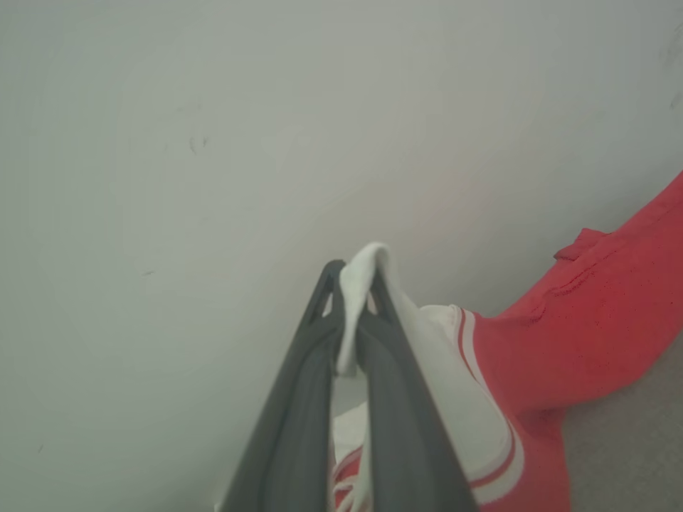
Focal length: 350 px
Prompt: Does the camera see the plain pale wall at [196, 143] at a greater distance than the spot at pixel [674, 147]?
[a] No
[b] Yes
Response: a

Prompt: Which is further into the scene, the spot at pixel [146, 242] or the spot at pixel [449, 289]?
[a] the spot at pixel [146, 242]
[b] the spot at pixel [449, 289]
Response: b

Prompt: Give me the depth of the spot at pixel [634, 48].
[a] 8.7 inches
[b] 31.4 inches
[c] 16.5 inches
Response: c

Prompt: Find the distance between the spot at pixel [168, 169] and the camera.
[a] 23.0 inches
[b] 4.8 inches
[c] 8.1 inches
[d] 13.6 inches
Response: d

Prompt: The spot at pixel [449, 289] from the spot at pixel [146, 242], distance?
[a] 32.3 inches
[b] 150.4 inches
[c] 15.0 inches
[d] 69.7 inches
Response: c

Prompt: What is the distance between the camera and the spot at pixel [192, 61]?
[a] 12.5 inches
[b] 6.6 inches
Response: a

